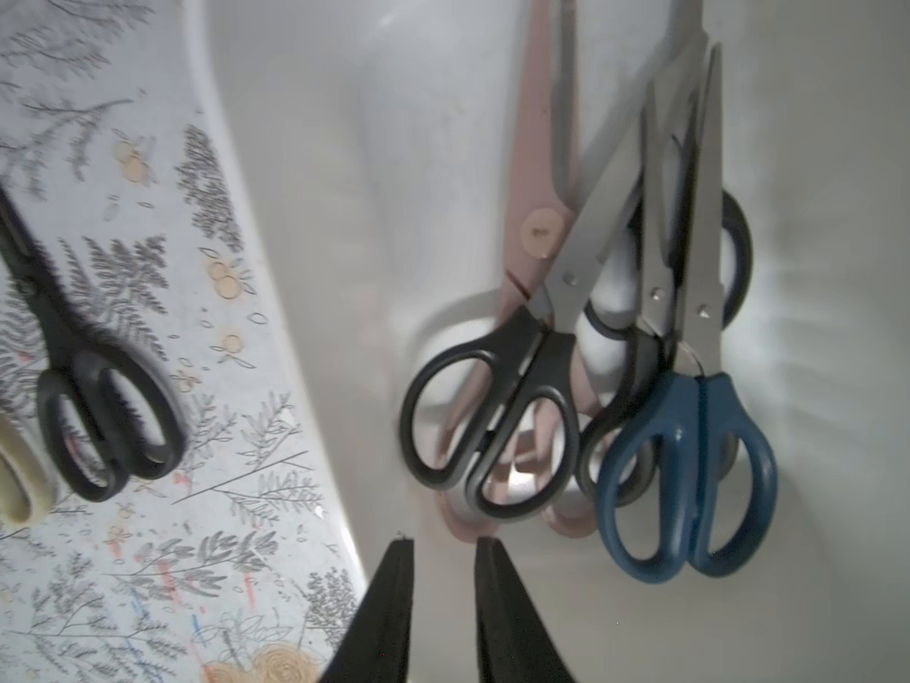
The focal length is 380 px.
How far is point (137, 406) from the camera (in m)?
0.191
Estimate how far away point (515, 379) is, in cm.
14.1
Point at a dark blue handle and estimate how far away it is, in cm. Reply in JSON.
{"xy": [666, 418], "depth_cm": 13.0}
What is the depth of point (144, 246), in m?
0.173
